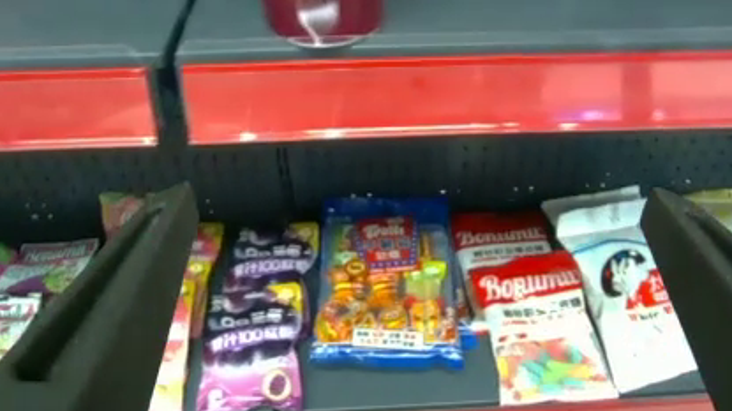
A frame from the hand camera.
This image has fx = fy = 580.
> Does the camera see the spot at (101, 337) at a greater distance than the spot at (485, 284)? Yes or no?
no
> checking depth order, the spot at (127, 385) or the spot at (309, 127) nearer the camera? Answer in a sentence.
The nearer one is the spot at (127, 385).
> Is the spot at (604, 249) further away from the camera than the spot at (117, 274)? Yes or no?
yes
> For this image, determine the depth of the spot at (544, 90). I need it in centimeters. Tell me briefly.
Depth: 30.4 centimetres.
